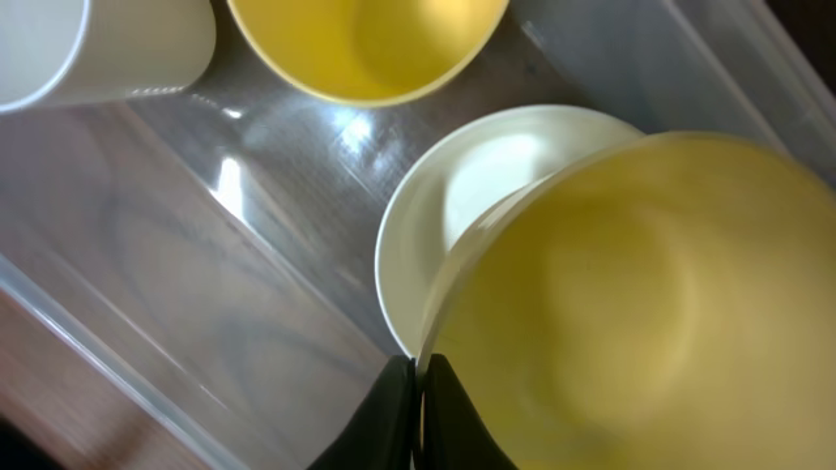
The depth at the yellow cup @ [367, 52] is 0.19 m.
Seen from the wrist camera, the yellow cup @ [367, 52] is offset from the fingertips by 0.02 m to the left.
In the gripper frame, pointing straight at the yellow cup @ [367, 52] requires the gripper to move up.
